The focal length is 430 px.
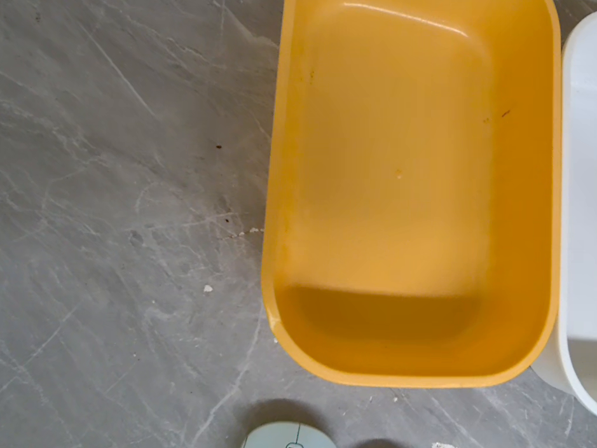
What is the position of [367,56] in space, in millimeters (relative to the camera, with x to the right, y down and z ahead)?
(50, -106, 298)

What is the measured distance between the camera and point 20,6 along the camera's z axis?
0.29 meters

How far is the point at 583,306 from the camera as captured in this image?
0.28 m

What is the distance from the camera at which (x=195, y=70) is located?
29.3cm

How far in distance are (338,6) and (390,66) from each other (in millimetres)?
50

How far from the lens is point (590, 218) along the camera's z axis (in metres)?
0.29

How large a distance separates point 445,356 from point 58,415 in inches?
8.49

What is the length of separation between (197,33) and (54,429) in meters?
0.23

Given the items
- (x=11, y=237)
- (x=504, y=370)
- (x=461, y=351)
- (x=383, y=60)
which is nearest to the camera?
(x=504, y=370)

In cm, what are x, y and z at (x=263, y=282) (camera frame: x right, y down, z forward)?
(-1.4, 2.6, 20.7)

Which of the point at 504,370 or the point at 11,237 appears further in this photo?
the point at 11,237

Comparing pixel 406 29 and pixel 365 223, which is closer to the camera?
pixel 365 223

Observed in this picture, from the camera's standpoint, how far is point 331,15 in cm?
30.1

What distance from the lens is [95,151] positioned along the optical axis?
0.28 meters

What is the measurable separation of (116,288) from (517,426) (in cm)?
26.6

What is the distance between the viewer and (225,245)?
0.902 feet

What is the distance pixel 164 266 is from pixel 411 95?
18.9 cm

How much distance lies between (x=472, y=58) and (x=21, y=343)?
324 mm

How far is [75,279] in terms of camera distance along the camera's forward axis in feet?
0.88

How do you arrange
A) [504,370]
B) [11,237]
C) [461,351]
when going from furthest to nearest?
[11,237] > [461,351] > [504,370]

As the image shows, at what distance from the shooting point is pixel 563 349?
20.5 cm

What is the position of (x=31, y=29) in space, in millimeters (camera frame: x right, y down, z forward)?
(-144, -100, 291)
